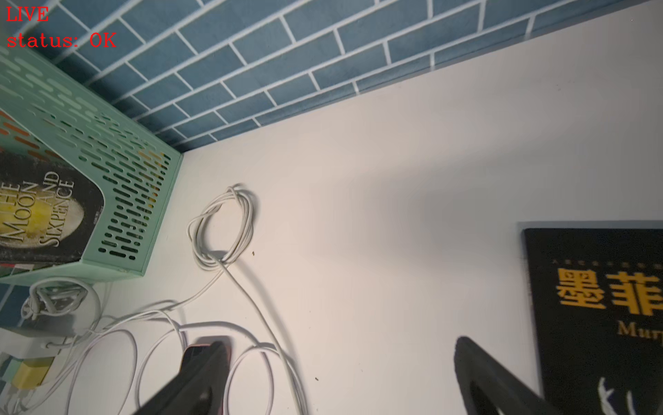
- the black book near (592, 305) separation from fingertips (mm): 219
